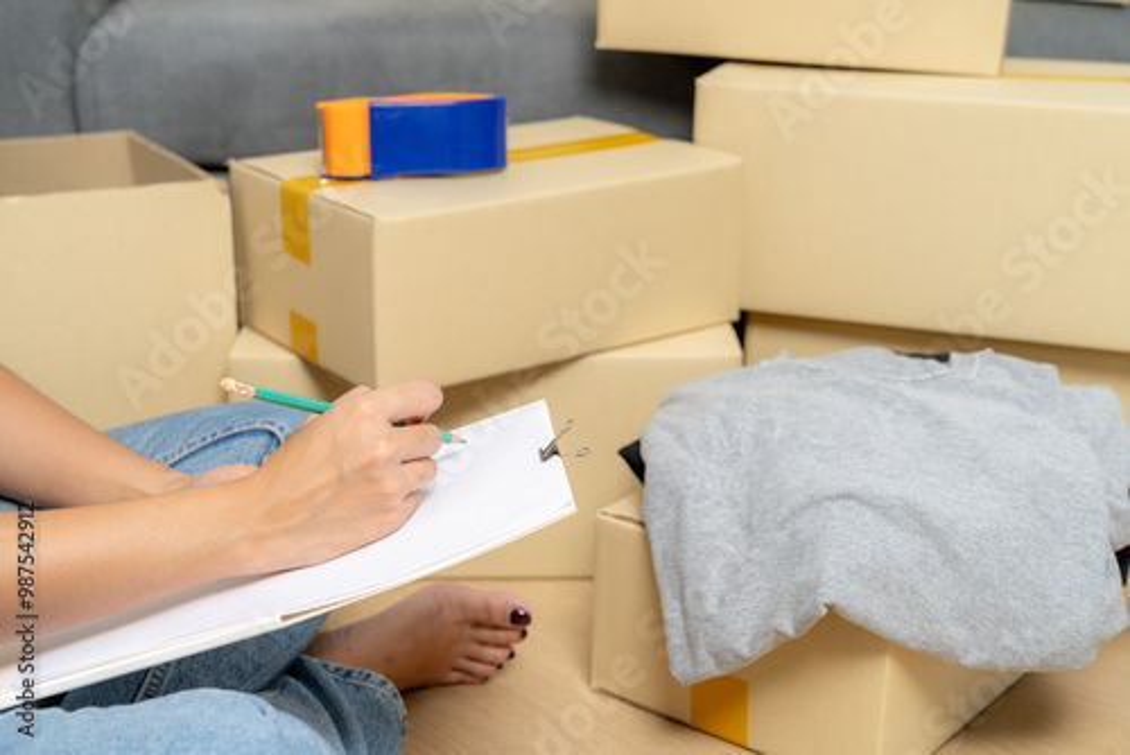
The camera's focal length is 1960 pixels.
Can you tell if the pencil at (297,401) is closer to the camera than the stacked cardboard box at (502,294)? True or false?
true
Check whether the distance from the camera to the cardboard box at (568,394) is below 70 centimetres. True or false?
false
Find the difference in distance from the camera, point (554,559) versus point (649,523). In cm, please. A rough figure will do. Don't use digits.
twenty-four centimetres
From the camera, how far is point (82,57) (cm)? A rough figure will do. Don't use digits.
one hundred eighty-nine centimetres
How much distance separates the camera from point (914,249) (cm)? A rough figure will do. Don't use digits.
one hundred sixty-seven centimetres
